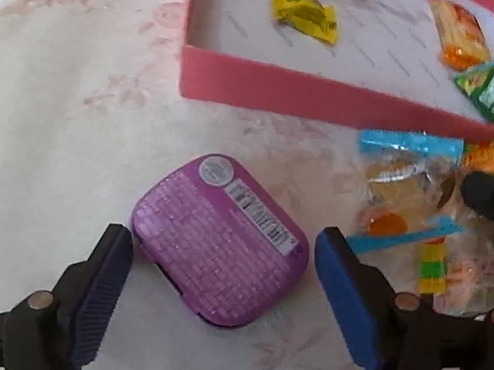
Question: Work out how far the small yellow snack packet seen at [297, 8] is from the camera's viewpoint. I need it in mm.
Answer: 181 millimetres

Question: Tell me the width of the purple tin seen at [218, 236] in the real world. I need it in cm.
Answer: 5.8 centimetres

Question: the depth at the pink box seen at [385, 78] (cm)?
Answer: 18.9 centimetres

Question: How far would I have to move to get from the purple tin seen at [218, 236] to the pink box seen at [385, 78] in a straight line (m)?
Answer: 0.142 metres

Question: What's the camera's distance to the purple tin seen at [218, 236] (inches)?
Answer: 4.5 inches

